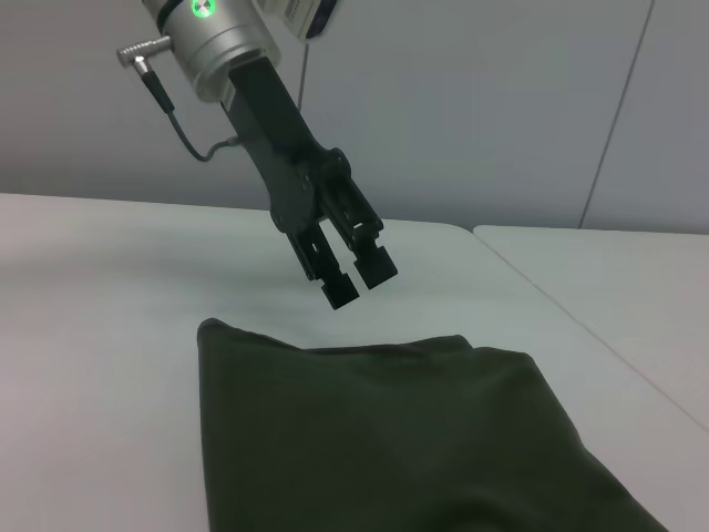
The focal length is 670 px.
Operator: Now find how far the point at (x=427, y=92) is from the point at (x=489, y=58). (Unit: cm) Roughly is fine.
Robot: Approximately 8 cm.
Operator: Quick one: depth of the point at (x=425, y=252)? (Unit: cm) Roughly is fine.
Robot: Approximately 72 cm.
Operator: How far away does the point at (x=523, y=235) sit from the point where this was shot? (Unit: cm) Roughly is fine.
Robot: Approximately 83 cm.
